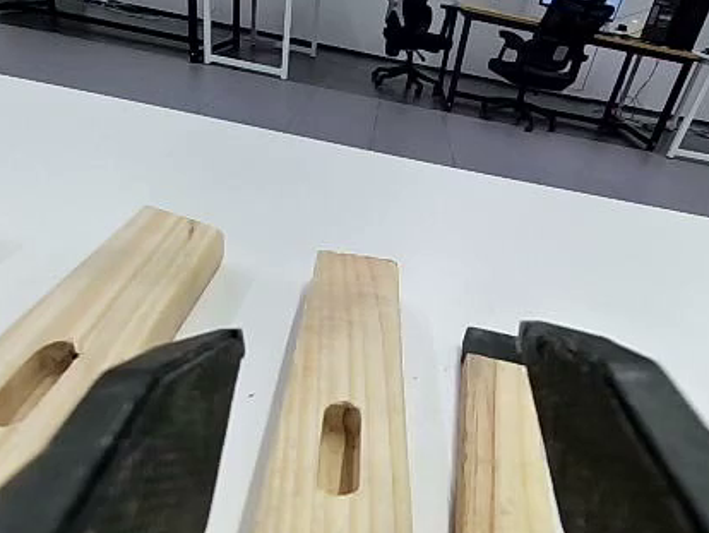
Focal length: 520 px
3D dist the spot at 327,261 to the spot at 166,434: 7.2 in.
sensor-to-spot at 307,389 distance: 7.1 in.
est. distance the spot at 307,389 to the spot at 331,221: 6.8 in.
